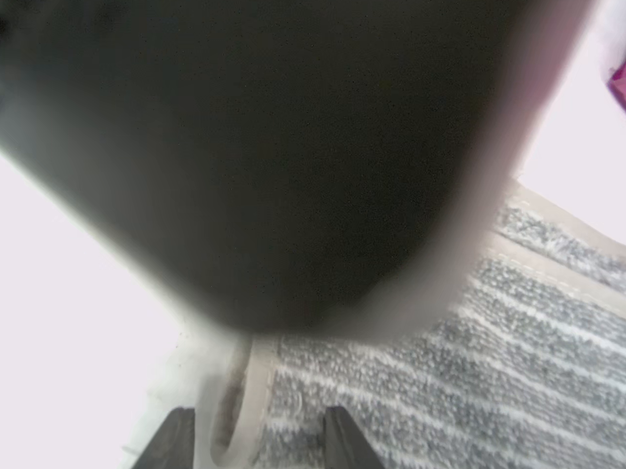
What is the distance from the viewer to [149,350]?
10.1 centimetres

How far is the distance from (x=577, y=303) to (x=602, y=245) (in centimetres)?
2.7

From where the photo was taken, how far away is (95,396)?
9.4 centimetres

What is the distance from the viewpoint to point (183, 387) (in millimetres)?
103

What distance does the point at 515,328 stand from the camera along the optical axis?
0.148m

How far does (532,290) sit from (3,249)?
0.195 m

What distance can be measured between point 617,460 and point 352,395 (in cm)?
11.6

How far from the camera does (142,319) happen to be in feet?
0.332

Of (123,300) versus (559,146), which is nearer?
(123,300)

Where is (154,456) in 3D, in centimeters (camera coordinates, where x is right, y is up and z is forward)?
(-3.5, -4.6, 6.8)

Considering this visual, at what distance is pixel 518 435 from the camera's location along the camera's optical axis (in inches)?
5.53

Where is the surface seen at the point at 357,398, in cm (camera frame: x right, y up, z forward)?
(1.4, -5.4, 12.0)

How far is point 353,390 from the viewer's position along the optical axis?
120 mm

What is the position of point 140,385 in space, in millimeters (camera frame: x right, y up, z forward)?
(-56, -45, 98)

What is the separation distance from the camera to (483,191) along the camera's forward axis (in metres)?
0.151

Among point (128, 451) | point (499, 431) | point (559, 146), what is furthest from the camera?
point (559, 146)

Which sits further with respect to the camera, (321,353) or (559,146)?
(559,146)

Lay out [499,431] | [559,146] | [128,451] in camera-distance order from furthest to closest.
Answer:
[559,146], [499,431], [128,451]

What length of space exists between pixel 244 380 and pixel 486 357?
0.097 metres

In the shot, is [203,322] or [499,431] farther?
[499,431]

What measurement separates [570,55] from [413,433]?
0.170m

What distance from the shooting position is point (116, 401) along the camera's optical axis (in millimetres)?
96

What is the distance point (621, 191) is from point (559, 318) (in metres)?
0.063
